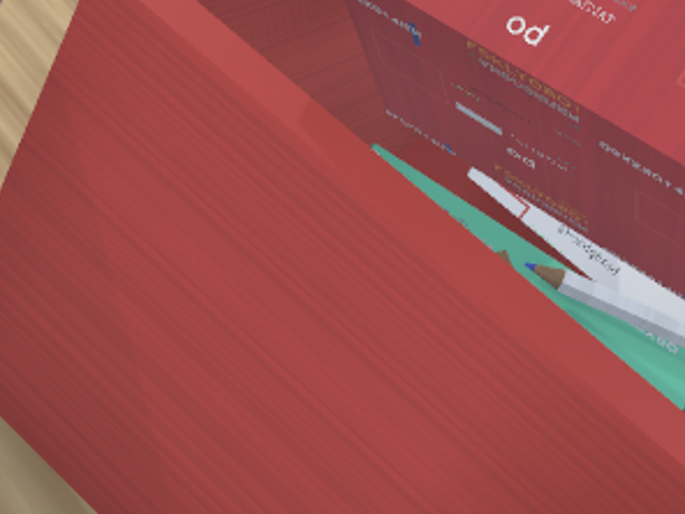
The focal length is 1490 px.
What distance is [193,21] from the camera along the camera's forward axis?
0.30 meters

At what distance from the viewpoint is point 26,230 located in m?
0.34

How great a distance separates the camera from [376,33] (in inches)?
13.03

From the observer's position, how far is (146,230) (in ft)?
1.05

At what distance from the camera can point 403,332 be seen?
291mm

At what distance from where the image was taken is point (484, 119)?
334 mm

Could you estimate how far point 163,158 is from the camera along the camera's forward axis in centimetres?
31.0

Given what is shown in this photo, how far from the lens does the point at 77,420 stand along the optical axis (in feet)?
1.15

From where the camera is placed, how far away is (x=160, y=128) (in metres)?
0.31

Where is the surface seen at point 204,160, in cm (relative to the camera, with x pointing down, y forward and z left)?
(-2.0, 30.4, 2.8)
